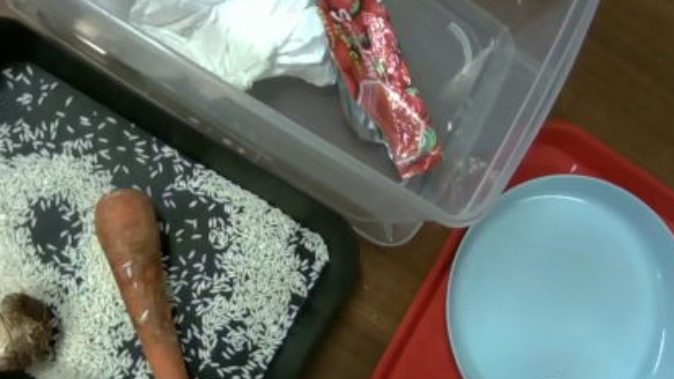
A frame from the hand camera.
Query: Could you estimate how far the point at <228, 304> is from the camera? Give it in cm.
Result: Approximately 33.2 cm
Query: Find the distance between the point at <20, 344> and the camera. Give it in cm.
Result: Approximately 27.2 cm
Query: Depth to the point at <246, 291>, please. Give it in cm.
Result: Approximately 33.6 cm
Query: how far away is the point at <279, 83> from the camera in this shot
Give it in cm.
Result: Approximately 36.3 cm
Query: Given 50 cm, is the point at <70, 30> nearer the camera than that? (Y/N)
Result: Y
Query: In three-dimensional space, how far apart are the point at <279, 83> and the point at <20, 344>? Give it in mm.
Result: Approximately 227 mm
